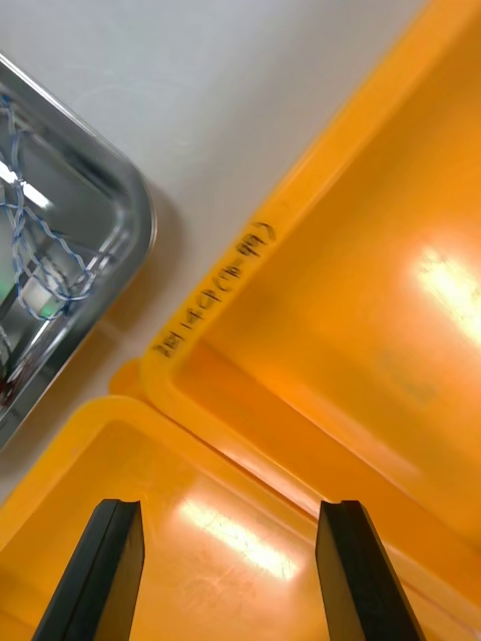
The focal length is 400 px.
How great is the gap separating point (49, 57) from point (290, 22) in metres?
0.127

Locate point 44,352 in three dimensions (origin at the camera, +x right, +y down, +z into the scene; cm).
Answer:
(-11.8, 2.0, 24.7)

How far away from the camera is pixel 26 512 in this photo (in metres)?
0.220

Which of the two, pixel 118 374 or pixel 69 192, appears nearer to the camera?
pixel 69 192

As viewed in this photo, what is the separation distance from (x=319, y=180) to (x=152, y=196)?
10.8cm

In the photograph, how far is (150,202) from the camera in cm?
19.9

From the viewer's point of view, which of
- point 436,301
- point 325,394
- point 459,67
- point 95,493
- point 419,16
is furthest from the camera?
point 95,493

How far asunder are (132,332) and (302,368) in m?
0.112

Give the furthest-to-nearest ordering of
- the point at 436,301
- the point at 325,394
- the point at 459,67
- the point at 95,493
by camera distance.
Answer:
the point at 95,493
the point at 325,394
the point at 436,301
the point at 459,67

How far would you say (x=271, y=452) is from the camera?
20.8 centimetres

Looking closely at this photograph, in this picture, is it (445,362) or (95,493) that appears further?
(95,493)

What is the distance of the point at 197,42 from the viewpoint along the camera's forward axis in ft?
0.668

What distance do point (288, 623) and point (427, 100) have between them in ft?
1.311

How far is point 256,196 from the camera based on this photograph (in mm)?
227

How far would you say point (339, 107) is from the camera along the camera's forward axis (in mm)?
211

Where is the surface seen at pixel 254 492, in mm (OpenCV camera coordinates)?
(12, 92, 211)

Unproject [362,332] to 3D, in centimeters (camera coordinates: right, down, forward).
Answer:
(8.2, 0.7, 25.0)

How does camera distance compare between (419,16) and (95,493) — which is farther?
(95,493)

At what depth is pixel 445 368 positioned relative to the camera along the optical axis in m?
0.255

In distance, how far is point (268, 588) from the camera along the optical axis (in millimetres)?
321

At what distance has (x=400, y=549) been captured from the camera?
223mm

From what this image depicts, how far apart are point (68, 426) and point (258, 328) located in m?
0.122

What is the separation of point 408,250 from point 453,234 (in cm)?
2.7
